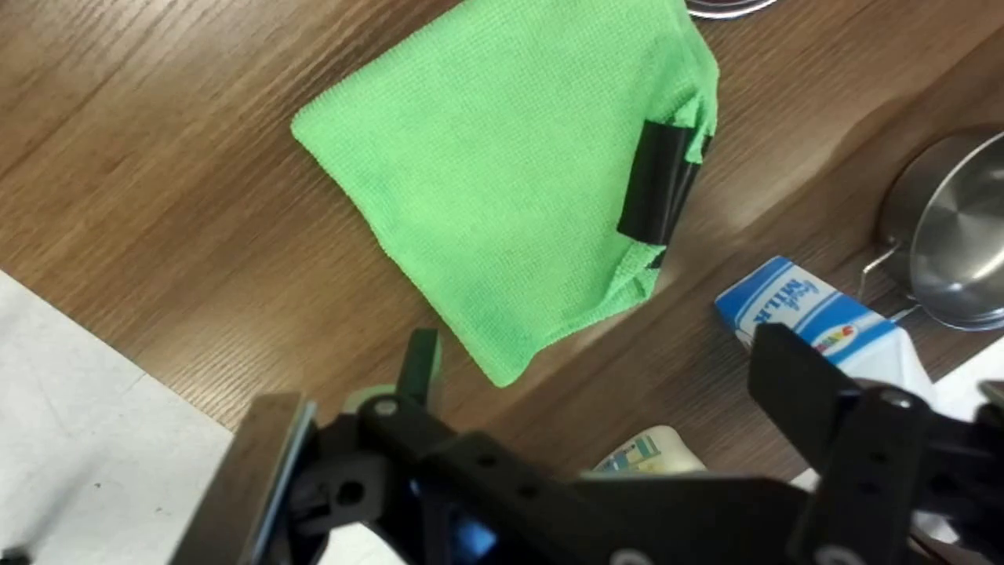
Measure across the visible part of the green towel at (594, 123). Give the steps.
Physical size ≈ 15.8 cm
Edges: (390, 257), (708, 49)
Size in pixels = √((708 − 390)² + (257 − 49)²) = 380 px
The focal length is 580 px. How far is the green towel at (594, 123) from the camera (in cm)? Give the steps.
Depth = focal length × physical size ÷ size in pixels = 580 × 15.8 ÷ 380 = 24.1 cm
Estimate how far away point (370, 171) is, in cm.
24.2
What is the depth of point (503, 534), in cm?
7.9
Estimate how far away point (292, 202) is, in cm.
24.8
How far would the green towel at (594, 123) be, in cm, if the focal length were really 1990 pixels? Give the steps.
Depth = focal length × physical size ÷ size in pixels = 1990 × 15.8 ÷ 380 = 82.7 cm
